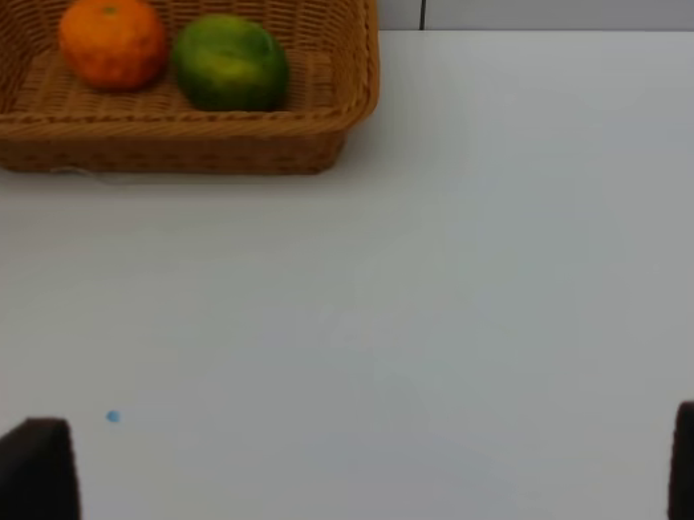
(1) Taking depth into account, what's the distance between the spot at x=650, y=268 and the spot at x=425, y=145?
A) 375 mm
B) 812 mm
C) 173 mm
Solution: C) 173 mm
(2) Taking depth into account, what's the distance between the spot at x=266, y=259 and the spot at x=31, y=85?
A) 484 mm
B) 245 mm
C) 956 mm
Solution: B) 245 mm
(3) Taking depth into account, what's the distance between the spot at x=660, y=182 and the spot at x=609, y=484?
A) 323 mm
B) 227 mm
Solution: B) 227 mm
